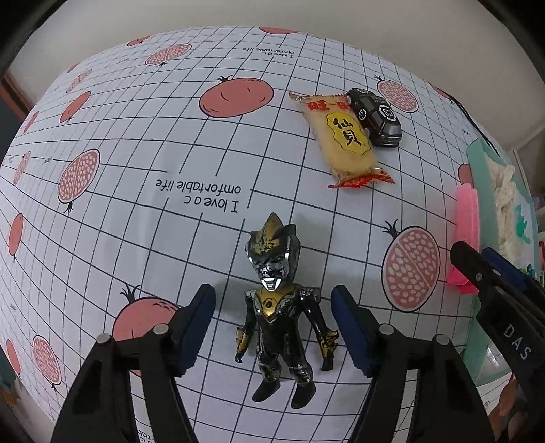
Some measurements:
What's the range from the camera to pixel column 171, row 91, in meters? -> 0.160 meters
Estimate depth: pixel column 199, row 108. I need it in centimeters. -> 15.4 centimeters
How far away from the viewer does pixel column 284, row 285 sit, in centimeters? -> 10.0 centimeters
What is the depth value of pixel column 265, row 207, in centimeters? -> 13.5 centimeters
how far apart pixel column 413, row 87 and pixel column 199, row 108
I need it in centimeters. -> 28.8 centimeters
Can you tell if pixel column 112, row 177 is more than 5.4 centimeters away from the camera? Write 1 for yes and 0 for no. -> 1
